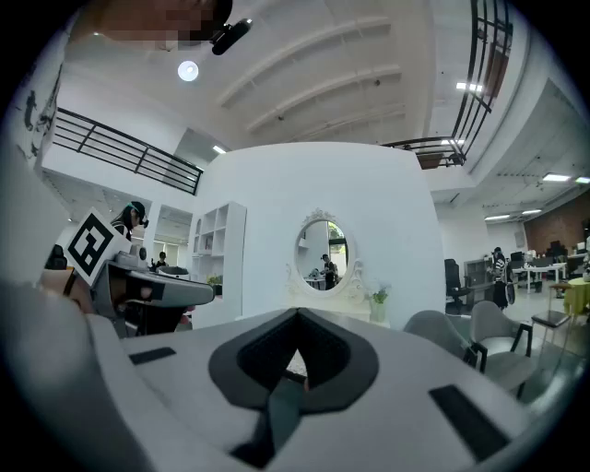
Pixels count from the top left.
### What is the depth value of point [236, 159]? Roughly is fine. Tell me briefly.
The distance between the lens and point [236, 159] is 2.0 m.

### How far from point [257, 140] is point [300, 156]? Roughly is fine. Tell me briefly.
A straight line from point [300, 156] to point [257, 140] would be 3.5 m long.

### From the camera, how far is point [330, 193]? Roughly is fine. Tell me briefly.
Relative to the camera, point [330, 193] sits at a depth of 1.2 m.

